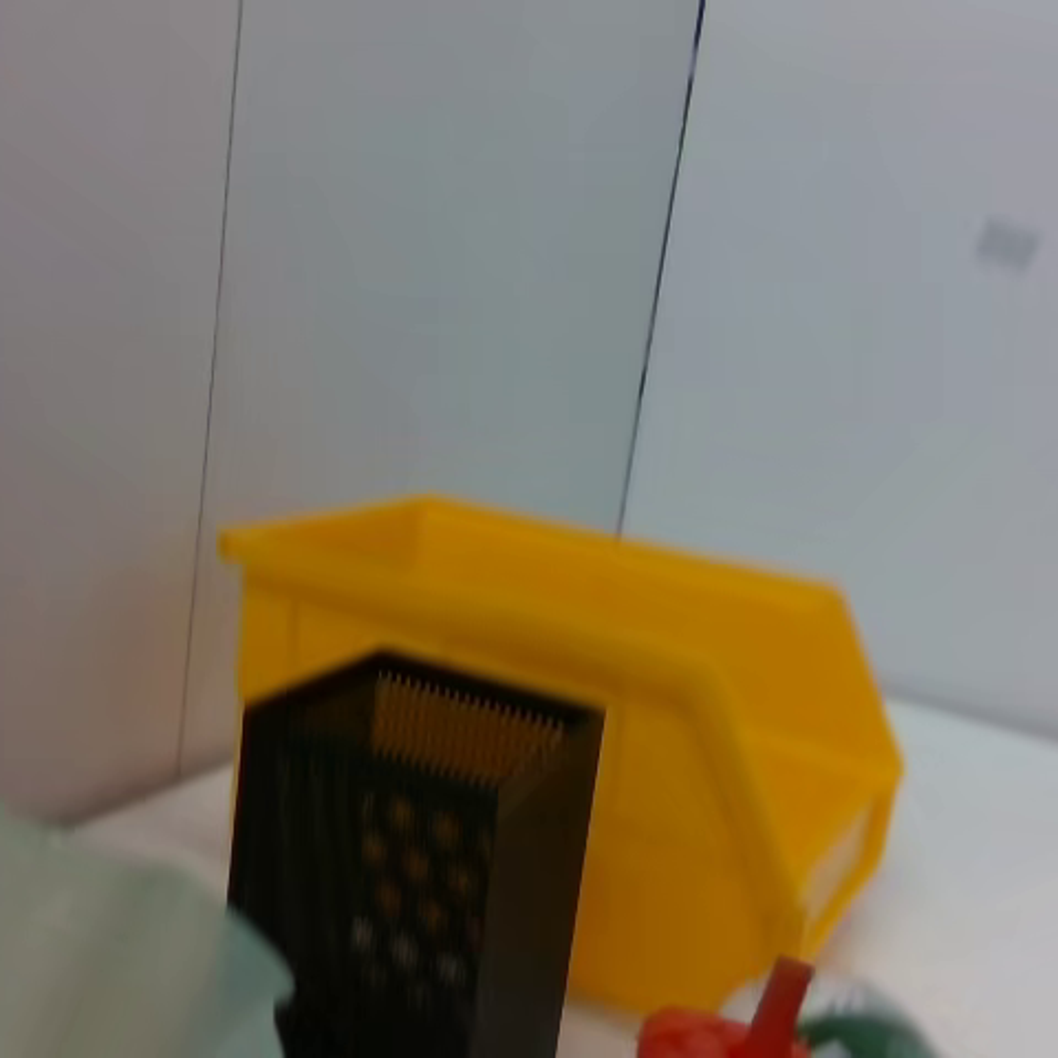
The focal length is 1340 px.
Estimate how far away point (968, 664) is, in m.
0.79
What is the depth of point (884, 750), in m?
0.49
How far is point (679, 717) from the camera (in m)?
0.39
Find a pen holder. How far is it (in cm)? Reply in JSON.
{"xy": [417, 882], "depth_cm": 31.7}
